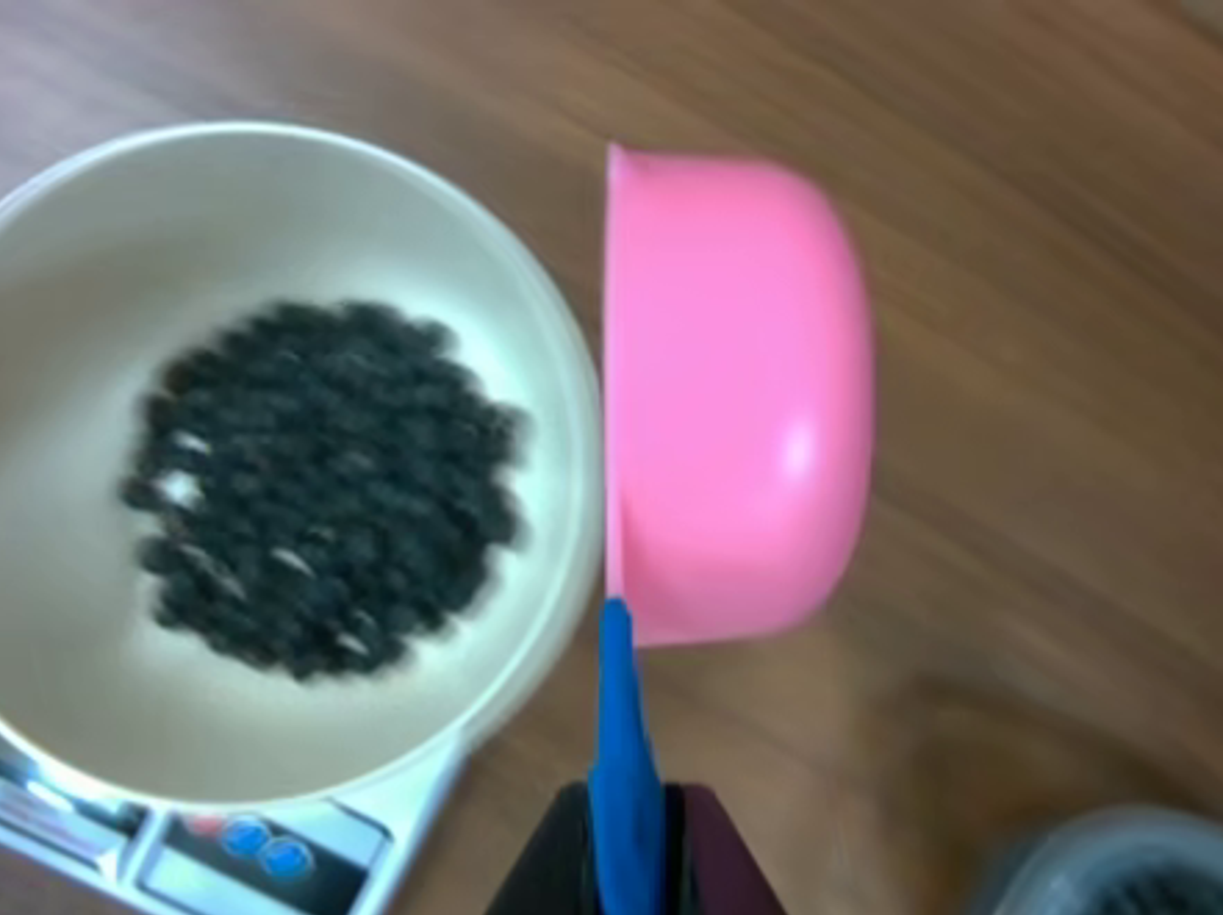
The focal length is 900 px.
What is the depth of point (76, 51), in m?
0.316
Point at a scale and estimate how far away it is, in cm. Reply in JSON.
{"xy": [270, 883], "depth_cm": 29.2}
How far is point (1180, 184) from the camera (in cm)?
35.7
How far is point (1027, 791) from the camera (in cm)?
34.0
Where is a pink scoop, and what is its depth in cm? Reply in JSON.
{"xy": [708, 428], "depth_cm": 11.5}
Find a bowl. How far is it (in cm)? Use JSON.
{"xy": [201, 220], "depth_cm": 24.2}
